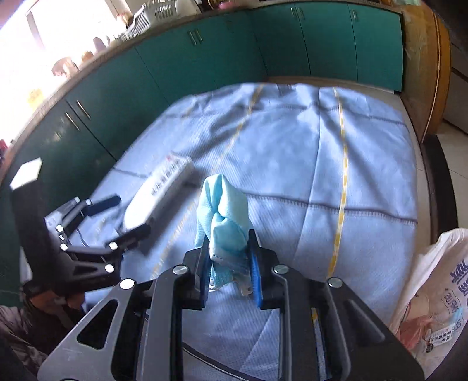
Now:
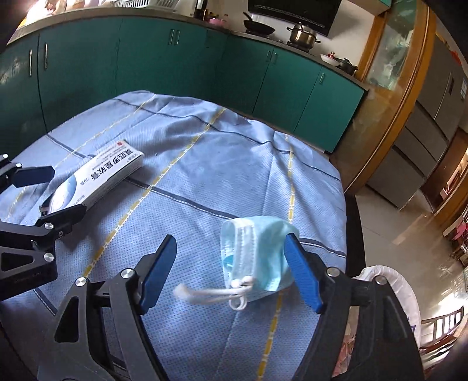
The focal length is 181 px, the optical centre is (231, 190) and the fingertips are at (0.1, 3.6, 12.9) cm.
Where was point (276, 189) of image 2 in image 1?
[327, 155]
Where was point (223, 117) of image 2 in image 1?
[264, 94]
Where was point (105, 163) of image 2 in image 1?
[160, 179]
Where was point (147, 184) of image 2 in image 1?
[201, 184]
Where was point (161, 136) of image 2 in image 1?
[206, 136]
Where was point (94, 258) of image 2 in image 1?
[161, 258]
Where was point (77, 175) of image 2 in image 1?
[140, 196]
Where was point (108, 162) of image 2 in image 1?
[163, 177]
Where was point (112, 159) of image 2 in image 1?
[165, 174]
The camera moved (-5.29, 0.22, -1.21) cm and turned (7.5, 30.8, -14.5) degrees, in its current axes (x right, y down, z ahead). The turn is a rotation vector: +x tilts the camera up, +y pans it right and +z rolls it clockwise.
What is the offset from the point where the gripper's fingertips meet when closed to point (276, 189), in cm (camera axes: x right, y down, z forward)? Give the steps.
In image 1: (327, 155)
Lens distortion: too large to triangulate
Estimated depth ≈ 22.5 cm
Right of the camera = (x − centre x) × depth / focal length = (276 − 231) × 22.5 / 181 = 5.6 cm
Down from the camera = (y − centre y) × depth / focal length = (189 − 190) × 22.5 / 181 = -0.1 cm
Offset = (right, down, depth) − fingertips = (5.6, -0.1, 22.5) − (0.1, 3.6, 12.9) = (5.5, -3.7, 9.6) cm
Between the fingers? no
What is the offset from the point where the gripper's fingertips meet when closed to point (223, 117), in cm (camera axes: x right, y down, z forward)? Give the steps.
In image 1: (264, 94)
Lens distortion: too large to triangulate
Estimated depth ≈ 32.0 cm
Right of the camera ≈ -1.6 cm
Down from the camera ≈ -13.7 cm
Offset = (right, down, depth) − fingertips = (-1.6, -13.7, 32.0) − (0.1, 3.6, 12.9) = (-1.7, -17.3, 19.1) cm
Between the fingers? no
